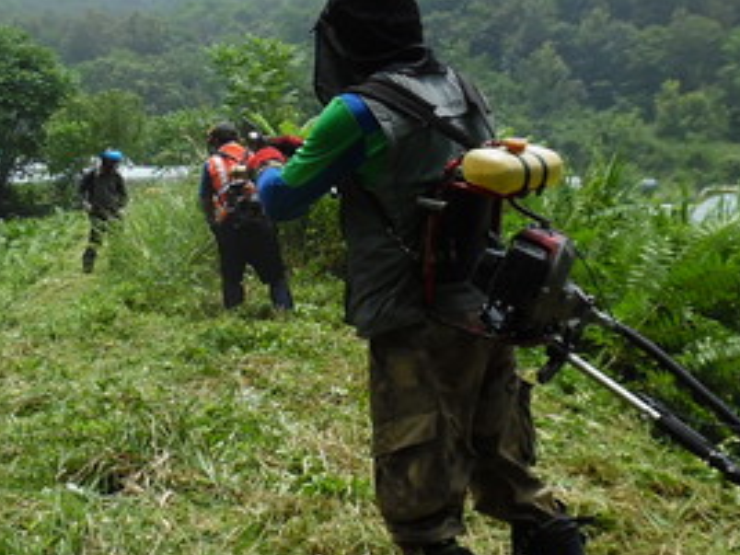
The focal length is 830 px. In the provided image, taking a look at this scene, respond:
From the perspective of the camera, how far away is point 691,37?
63.4m

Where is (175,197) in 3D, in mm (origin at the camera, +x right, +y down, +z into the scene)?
(-2322, -952, 9612)

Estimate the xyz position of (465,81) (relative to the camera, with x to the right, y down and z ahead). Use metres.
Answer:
(0.27, -0.59, 2.56)

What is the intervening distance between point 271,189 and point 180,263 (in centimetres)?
574

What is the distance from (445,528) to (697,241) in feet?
12.8

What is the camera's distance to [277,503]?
3302mm

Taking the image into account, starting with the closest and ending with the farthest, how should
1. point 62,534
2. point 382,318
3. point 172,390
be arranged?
point 382,318, point 62,534, point 172,390

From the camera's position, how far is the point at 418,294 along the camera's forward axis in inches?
92.9

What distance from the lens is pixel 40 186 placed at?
2884 centimetres

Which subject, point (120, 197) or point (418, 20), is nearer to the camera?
point (418, 20)

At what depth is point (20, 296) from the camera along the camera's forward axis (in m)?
9.40

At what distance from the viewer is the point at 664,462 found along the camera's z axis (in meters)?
4.26

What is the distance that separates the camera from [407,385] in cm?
235

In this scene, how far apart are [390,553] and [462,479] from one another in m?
0.83

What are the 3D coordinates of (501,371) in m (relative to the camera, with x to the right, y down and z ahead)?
(0.36, 0.27, 2.53)

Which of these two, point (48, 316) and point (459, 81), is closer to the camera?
point (459, 81)

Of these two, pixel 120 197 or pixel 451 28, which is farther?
pixel 451 28

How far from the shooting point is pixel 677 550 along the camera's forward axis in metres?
3.35

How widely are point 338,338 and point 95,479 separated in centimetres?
251

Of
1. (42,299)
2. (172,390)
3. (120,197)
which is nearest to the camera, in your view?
(172,390)

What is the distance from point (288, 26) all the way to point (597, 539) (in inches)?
2712

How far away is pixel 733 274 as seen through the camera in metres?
5.52

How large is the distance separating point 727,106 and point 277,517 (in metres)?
60.0
